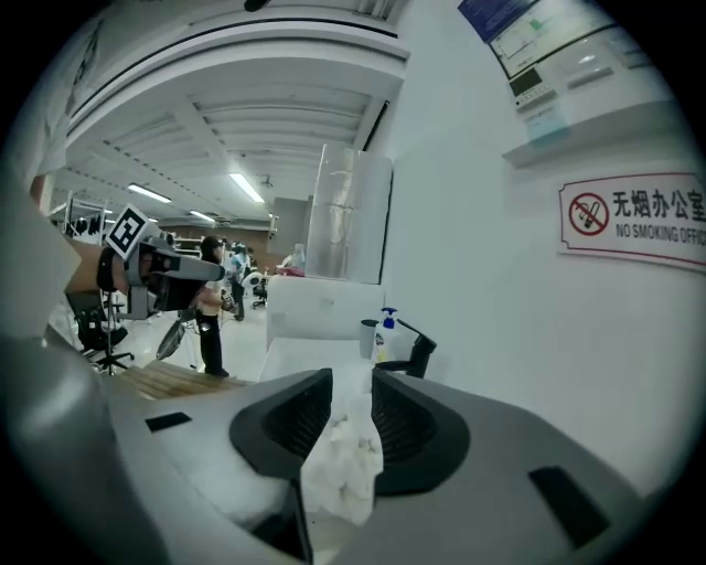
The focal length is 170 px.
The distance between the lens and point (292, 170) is 2.341 m.
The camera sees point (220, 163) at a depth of 1.896 m.
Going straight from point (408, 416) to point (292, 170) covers 3.206 m.
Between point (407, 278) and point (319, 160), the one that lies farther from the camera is point (319, 160).
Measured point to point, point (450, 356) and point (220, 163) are 3.610 m apart.
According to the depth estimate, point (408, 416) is 0.067 m from the camera.
